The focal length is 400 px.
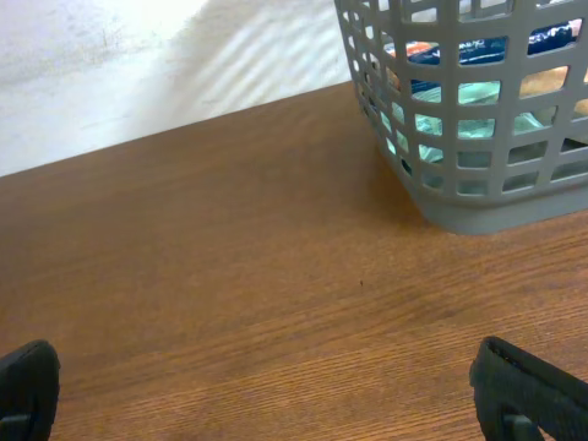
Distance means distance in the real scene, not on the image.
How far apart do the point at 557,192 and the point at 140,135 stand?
52.8cm

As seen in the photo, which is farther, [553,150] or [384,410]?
[553,150]

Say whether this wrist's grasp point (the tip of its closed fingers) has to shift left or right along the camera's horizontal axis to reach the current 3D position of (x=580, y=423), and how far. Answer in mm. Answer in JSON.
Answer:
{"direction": "right", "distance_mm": 51}

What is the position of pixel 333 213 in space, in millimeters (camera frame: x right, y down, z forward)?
(35, -6, 352)

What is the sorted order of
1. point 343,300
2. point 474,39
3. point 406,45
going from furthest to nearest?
point 343,300 > point 406,45 > point 474,39

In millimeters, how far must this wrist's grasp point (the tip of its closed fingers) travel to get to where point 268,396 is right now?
155

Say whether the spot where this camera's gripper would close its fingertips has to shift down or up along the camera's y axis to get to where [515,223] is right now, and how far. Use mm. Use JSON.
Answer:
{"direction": "up", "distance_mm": 32}

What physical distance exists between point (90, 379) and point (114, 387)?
0.024m

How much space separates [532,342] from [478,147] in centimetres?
11.6

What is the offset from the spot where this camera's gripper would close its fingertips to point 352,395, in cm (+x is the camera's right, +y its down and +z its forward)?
(3.6, 6.4, 12.9)

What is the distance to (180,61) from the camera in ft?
1.755

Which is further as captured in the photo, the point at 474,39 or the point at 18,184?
the point at 18,184

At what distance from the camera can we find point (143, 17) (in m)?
0.497

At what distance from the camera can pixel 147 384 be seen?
0.257 m

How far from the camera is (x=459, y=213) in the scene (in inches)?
11.44

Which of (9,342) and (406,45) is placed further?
(9,342)

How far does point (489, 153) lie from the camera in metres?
0.248

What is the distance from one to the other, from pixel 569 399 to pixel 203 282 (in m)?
0.279

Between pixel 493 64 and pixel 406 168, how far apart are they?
4.81 inches

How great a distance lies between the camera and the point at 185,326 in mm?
288

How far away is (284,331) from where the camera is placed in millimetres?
267

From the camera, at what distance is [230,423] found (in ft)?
0.740

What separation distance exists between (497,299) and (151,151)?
1.505 ft

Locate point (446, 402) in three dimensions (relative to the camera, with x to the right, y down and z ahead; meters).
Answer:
(0.080, 0.096, 0.211)

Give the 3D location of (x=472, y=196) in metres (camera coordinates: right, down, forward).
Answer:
(0.119, -0.016, 0.270)

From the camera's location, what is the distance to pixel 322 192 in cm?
38.0

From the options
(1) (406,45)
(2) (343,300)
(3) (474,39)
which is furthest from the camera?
(2) (343,300)
